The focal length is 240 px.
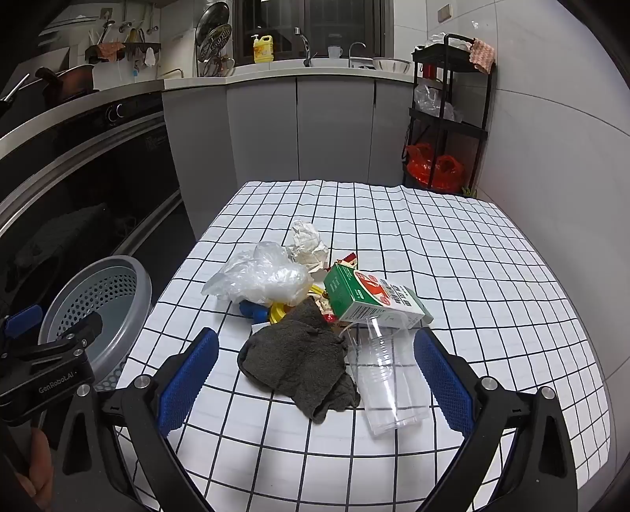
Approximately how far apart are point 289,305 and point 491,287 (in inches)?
11.92

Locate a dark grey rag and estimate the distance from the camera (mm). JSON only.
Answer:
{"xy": [299, 358], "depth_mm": 204}

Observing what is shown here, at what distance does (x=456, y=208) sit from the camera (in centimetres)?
48.8

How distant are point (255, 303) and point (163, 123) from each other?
722mm

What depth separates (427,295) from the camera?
29.4cm

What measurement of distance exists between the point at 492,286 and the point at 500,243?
0.500ft

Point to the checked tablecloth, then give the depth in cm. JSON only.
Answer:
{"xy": [473, 256], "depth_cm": 35.8}

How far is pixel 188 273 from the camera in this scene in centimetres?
33.0

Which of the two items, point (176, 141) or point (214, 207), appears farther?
point (214, 207)

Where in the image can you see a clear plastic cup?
[388, 378]

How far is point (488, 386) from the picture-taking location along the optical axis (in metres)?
0.06

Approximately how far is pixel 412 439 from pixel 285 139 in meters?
1.21

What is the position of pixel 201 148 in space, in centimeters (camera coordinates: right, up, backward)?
(-46.7, 49.1, -82.0)

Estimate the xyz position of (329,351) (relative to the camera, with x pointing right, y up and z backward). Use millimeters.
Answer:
(12, -74, -207)

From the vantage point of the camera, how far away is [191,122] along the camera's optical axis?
2.293ft

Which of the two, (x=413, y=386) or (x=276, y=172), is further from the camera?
(x=276, y=172)

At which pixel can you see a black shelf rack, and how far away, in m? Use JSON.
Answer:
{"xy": [445, 118], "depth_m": 0.625}

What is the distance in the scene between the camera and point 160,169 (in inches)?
23.62

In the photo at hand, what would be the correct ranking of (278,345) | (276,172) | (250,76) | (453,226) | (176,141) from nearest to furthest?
1. (278,345)
2. (453,226)
3. (176,141)
4. (250,76)
5. (276,172)

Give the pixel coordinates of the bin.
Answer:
[102, 303]

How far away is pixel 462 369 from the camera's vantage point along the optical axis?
73 millimetres

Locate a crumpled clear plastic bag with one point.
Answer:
[264,276]

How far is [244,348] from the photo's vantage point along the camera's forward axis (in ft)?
0.69
